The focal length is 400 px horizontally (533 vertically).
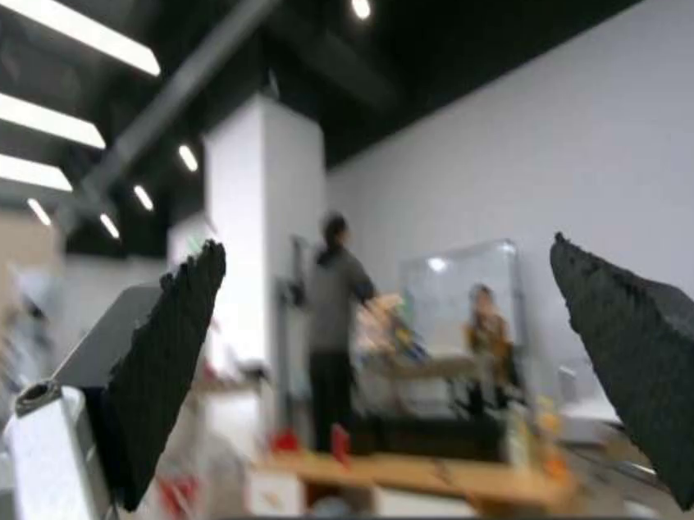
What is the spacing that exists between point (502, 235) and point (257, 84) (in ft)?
10.125

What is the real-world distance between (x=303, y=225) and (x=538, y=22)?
3.172 meters

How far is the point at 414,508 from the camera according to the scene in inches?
61.42

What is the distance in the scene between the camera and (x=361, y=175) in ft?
19.425

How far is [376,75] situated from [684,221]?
3365 millimetres

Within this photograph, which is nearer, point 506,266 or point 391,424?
point 391,424

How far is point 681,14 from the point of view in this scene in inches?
137.67

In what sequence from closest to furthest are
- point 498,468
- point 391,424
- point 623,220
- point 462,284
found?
point 498,468 < point 391,424 < point 623,220 < point 462,284

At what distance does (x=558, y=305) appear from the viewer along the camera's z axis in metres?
3.947

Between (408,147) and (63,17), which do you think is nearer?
(63,17)

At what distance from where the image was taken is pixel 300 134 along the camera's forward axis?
200.72 inches

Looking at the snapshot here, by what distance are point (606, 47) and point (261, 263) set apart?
3.907 meters

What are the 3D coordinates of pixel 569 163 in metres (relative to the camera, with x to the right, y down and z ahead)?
(2.292, -0.748, 4.017)

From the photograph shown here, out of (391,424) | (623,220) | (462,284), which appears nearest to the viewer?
(391,424)

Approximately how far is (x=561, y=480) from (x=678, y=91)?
3.483m

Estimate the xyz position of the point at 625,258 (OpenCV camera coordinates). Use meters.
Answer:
(2.572, -0.011, 3.594)

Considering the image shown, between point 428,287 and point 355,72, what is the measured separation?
2180mm

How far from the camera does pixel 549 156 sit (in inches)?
163.99

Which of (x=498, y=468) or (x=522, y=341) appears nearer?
(x=498, y=468)

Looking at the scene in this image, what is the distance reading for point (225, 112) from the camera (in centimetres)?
503.3

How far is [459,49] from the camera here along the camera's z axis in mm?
5022

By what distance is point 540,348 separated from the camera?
4.076 meters

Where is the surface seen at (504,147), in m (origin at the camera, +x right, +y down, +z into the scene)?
(1.807, -0.977, 4.509)
